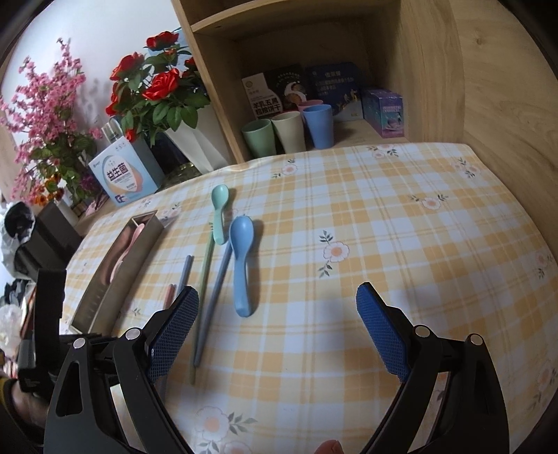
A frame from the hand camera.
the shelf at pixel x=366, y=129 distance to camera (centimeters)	53.4
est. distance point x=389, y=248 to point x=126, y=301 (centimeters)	39.3
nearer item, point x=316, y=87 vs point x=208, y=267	point x=208, y=267
